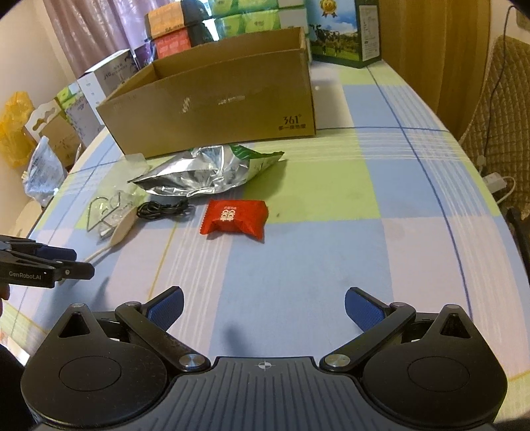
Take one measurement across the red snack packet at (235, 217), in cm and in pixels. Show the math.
Real size: about 6.4 cm
Edge pixels: (204, 214), (265, 221)
Size in pixels = sqrt((265 - 204)^2 + (221 - 214)^2) = 61 px
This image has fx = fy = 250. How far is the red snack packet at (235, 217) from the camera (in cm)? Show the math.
Distance = focal length * real size / size in pixels = 250 * 6.4 / 61 = 26.2 cm
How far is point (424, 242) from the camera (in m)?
0.201
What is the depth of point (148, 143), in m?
0.368
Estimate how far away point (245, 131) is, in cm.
33.8
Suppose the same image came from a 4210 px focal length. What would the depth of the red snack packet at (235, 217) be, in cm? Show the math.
Distance = focal length * real size / size in pixels = 4210 * 6.4 / 61 = 441.7 cm
